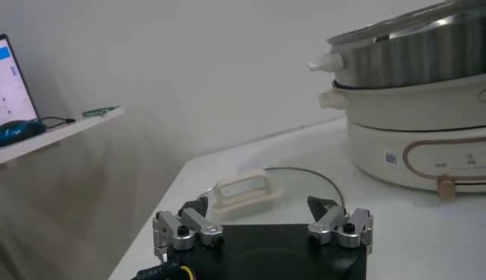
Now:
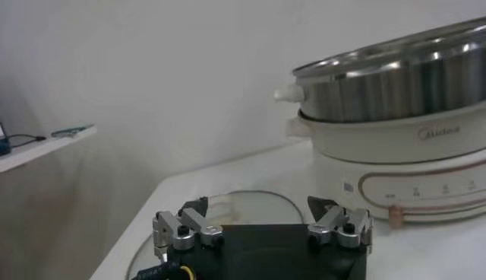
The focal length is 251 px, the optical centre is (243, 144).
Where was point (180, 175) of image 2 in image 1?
[205, 155]
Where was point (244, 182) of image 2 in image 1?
[272, 160]
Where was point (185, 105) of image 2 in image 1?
[209, 84]
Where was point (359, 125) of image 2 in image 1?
[406, 90]
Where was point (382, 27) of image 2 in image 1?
out of view
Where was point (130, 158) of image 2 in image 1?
[156, 139]
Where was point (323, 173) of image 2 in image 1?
[360, 146]
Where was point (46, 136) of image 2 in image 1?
[76, 118]
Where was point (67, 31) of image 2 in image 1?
[93, 12]
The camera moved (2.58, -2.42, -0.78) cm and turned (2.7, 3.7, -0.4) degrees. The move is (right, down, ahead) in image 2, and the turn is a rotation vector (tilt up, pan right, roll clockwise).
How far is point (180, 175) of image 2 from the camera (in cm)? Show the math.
Match in image 1: (205, 155)
Lens distortion: small
With the camera's turn undone = (205, 155) rotated by (-2.7, -3.7, 0.4) degrees = (188, 167)
Disparity in x = 188 - 180 = 8 px, too small to triangulate
Depth ~ 74.8 cm
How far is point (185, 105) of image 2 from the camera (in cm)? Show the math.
Match in image 1: (209, 84)
Lens distortion: small
With the camera's turn undone = (209, 84) rotated by (-2.7, -3.7, 0.4) degrees = (193, 96)
Disparity in y = 96 - 105 = -9 px, too small to triangulate
Depth ~ 71.3 cm
